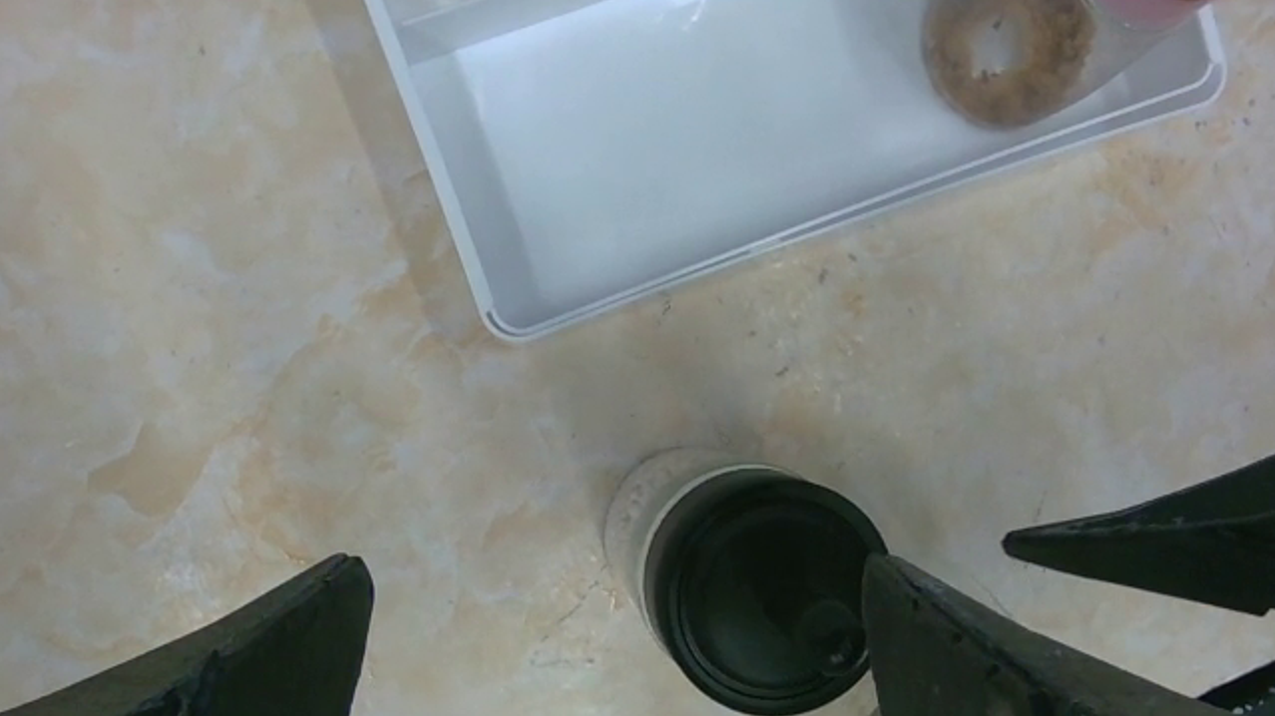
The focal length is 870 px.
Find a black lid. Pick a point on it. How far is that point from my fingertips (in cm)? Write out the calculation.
Where the fingertips would meet: pixel (612, 577), depth ≈ 14.9 cm
Black lid: pixel (765, 543), depth ≈ 21.6 cm
Forward = object depth − fingertip depth = 21.6 − 14.9 = 6.7 cm
Right of the fingertips ≈ 3.8 cm
Down from the fingertips ≈ 0.0 cm
Distance = √(forward² + right² + down²) = √(6.7² + 3.8² + 0.0²) = 7.7 cm
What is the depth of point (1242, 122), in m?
0.341
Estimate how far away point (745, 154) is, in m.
0.315
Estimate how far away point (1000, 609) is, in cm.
34.5
